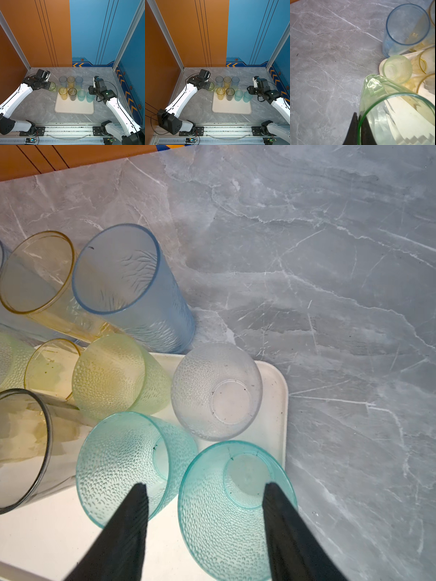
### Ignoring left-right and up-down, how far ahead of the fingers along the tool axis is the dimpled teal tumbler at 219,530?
About 3.7 centimeters

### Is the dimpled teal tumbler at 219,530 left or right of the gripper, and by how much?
Right 0.9 centimeters

